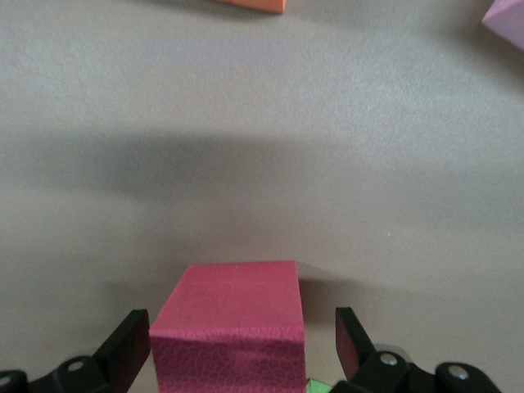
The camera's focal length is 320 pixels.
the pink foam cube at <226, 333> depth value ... 11.5 cm
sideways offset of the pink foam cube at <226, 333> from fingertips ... left by 0.3 cm
